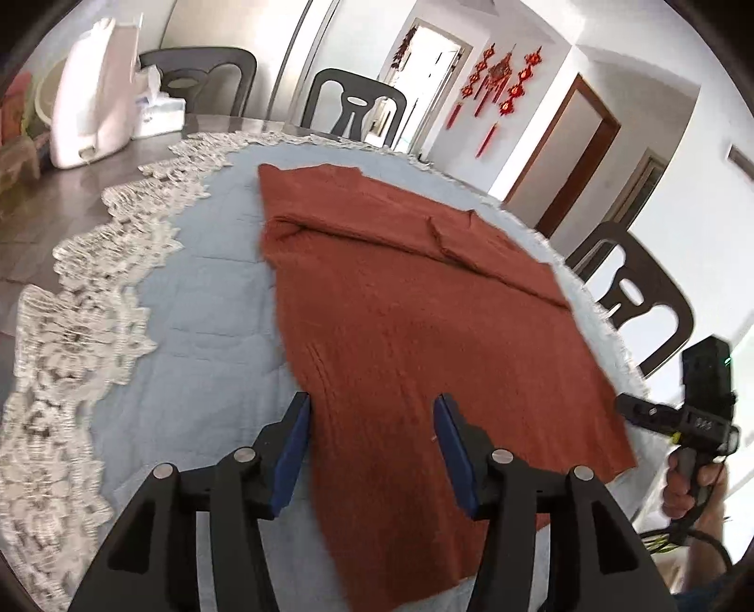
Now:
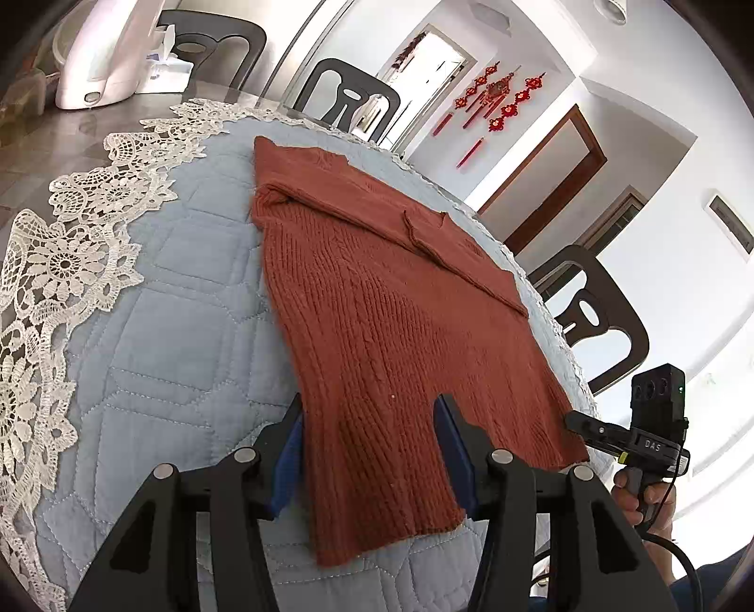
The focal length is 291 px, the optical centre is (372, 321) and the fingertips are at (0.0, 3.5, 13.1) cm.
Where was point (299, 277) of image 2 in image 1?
[319, 316]
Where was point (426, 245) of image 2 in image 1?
[456, 252]
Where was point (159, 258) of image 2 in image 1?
[171, 318]
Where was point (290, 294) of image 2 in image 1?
[311, 339]
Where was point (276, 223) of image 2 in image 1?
[289, 257]
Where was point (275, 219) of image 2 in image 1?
[289, 253]
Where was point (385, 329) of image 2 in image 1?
[419, 358]
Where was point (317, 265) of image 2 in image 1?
[339, 298]
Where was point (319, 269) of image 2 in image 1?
[341, 303]
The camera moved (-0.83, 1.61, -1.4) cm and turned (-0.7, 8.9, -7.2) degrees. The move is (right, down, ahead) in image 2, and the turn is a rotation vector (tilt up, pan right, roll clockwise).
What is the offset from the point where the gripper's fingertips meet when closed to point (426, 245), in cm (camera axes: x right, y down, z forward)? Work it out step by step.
In image 1: (456, 252)
Lens distortion: small
Without the rotation = (456, 252) rotated by (0.7, -8.9, 7.2) degrees = (417, 259)
Parallax in y = 259 - 245 = 14 px
Pixels from centre = 259 - 321 = -62 px
Depth = (focal length · move down - pixels from centre · move ahead) / parallax = (291 · 1.61 - (-62) · (-1.4)) / 14 = (468.51 - 86.8) / 14 = 381.71 / 14 = 27.3 cm
Right of the camera ≈ 5.2 cm
Down from the camera ≈ -7.4 cm
From the fingertips = (right, down, depth) - fingertips = (5.2, -7.4, 27.3) - (0.0, 3.5, 13.1) = (5.2, -10.9, 14.2) cm
Between the fingers? no
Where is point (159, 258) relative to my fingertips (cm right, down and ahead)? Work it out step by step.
In image 1: (171, 318)
Lens distortion: too large to triangulate
Depth ≈ 11.9 cm
Right of the camera ≈ -11.1 cm
Down from the camera ≈ -3.3 cm
From the fingertips = (right, down, depth) - fingertips = (-11.1, -3.3, 11.9) - (0.0, 3.5, 13.1) = (-11.1, -6.8, -1.2) cm
Between the fingers? no
